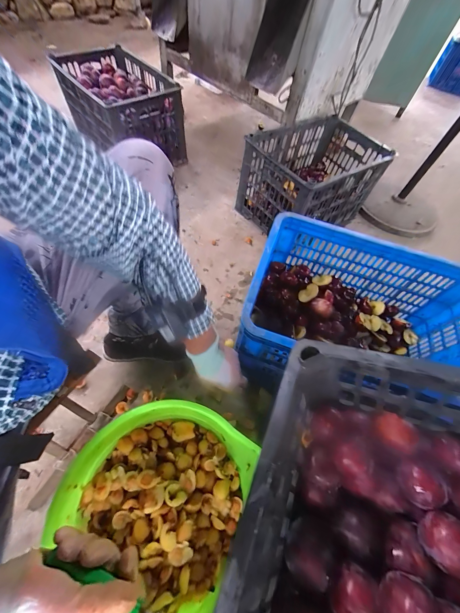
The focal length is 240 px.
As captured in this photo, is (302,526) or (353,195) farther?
(353,195)

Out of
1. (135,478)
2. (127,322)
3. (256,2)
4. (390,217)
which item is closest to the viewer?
(135,478)

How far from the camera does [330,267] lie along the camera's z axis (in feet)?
2.22

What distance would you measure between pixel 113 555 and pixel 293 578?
0.20 metres

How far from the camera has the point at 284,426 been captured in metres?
0.26

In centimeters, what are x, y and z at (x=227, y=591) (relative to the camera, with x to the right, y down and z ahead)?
(-0.2, 21.1, 17.6)

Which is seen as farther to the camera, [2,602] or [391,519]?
[391,519]

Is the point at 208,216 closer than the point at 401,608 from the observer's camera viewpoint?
No

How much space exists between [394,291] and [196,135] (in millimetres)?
1274

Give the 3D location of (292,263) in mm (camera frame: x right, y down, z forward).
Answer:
(190, -131, 723)

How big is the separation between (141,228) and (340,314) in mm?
562

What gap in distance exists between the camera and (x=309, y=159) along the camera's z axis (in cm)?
111.6

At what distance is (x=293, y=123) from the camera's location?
3.197ft

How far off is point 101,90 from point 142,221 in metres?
1.06

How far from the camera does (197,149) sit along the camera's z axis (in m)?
1.23

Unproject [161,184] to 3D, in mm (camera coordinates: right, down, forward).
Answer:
(-118, -209, 409)

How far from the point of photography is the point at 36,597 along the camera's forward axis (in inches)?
7.89

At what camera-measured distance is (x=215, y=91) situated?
152.9cm

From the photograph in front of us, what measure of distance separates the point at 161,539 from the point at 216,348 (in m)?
0.28

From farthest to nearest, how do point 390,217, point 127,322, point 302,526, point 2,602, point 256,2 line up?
1. point 390,217
2. point 256,2
3. point 127,322
4. point 302,526
5. point 2,602

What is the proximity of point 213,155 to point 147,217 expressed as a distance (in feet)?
3.98

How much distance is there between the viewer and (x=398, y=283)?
644 millimetres

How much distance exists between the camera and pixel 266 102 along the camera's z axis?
97.1 centimetres
